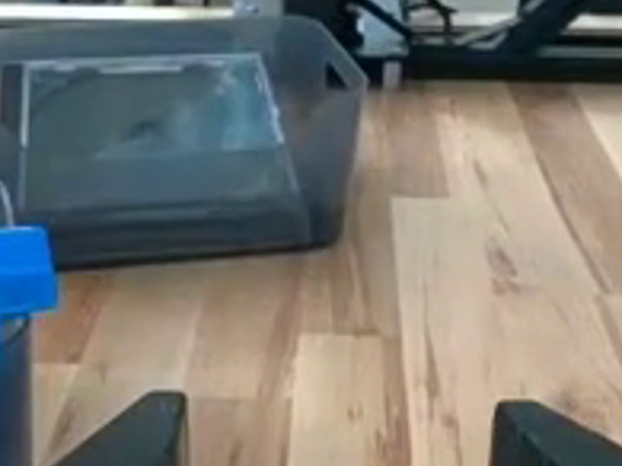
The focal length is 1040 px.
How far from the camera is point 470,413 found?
15.67 inches

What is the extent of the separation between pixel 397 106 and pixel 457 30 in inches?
4.23

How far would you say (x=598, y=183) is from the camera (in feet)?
1.972

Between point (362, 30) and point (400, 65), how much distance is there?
3.8 cm

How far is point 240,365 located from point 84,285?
4.02 inches

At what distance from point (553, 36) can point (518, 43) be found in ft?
0.087

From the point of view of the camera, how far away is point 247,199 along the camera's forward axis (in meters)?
0.499

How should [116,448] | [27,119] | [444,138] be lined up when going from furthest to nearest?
1. [444,138]
2. [27,119]
3. [116,448]

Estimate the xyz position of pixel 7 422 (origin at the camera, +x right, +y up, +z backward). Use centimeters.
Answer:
(-9.4, -5.9, -31.3)

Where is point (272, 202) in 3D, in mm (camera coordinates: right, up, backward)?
(-19, 14, -503)

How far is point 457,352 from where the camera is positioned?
1.431 feet

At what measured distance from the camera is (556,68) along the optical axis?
75.5 centimetres

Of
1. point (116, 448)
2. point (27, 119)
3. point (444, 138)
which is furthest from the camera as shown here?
point (444, 138)

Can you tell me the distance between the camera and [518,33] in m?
0.743

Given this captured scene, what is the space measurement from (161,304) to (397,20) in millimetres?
355

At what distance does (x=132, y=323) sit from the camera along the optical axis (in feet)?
1.494

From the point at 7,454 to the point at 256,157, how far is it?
0.736 ft

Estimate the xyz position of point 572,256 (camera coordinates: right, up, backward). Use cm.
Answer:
(12.9, -1.2, -51.7)

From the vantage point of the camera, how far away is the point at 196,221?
49.8 cm

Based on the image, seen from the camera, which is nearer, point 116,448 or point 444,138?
point 116,448

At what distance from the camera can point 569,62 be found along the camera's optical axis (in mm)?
753

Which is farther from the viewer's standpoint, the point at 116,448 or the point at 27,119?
the point at 27,119
